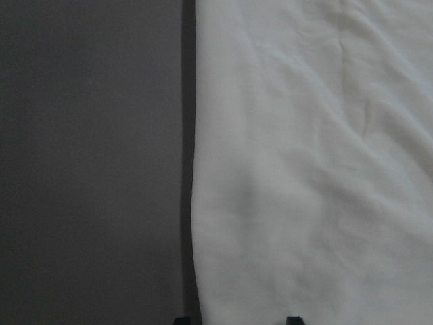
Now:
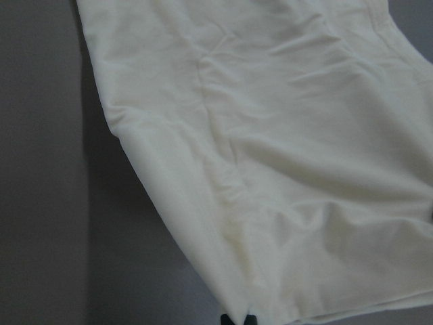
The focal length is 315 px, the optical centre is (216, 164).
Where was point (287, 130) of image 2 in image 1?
out of view
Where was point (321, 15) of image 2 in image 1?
out of view
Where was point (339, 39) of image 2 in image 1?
out of view
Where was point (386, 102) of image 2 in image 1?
out of view
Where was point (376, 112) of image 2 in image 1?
out of view
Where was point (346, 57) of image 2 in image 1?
out of view
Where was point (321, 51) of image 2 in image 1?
out of view
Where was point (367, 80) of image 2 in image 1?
out of view
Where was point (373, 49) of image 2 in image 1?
out of view
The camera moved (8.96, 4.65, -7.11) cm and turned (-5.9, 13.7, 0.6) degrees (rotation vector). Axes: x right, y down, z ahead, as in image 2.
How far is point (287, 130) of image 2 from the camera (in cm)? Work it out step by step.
Match in image 1: out of view, so can't triangulate
Depth ≈ 27.3 cm
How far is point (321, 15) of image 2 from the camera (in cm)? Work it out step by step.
Match in image 1: out of view, so can't triangulate
Depth ≈ 32.4 cm
